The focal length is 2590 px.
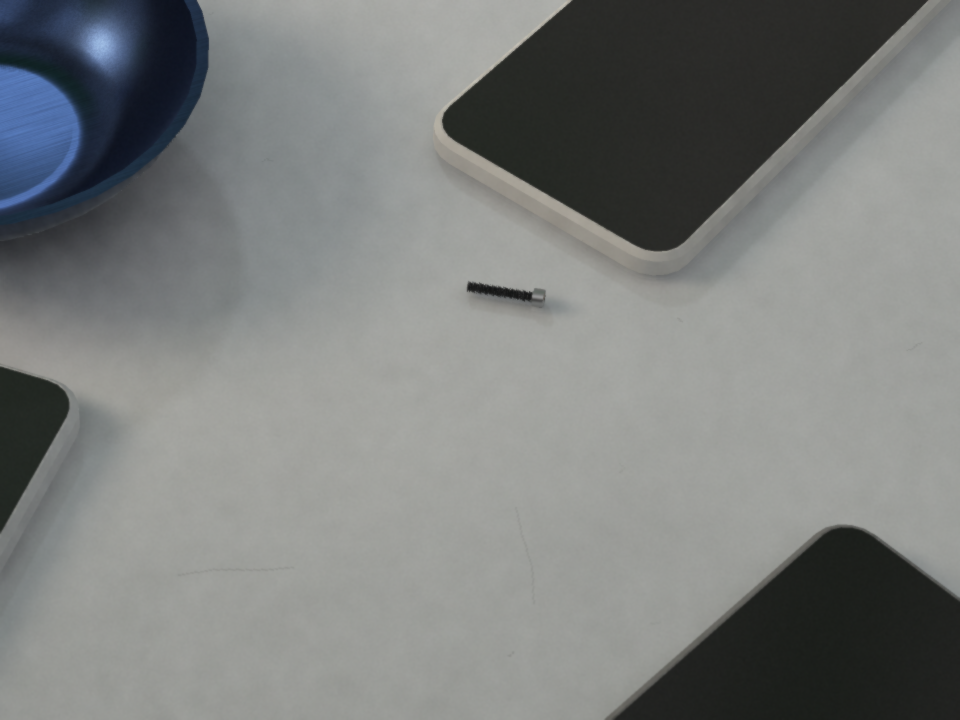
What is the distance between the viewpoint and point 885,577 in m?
0.57

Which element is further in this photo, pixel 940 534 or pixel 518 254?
pixel 518 254

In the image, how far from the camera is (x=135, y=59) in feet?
2.17

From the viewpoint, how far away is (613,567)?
22.94 inches

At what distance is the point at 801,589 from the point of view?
0.57 metres

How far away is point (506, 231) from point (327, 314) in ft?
0.17

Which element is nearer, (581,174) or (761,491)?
(761,491)

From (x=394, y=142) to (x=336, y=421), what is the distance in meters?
0.09

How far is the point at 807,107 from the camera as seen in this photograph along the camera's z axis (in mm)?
673

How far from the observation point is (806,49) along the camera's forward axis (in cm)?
68.7

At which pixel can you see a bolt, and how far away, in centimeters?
(509, 293), 63.1 centimeters

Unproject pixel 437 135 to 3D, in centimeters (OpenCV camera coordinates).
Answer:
(-1.1, -5.7, 66.0)

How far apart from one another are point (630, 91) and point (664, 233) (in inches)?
2.00

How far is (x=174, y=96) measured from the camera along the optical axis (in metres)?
0.64

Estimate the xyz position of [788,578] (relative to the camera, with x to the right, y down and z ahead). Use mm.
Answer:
(68, 48, 573)

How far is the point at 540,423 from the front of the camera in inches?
23.97

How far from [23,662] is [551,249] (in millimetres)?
173

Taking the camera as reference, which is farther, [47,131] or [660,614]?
[47,131]
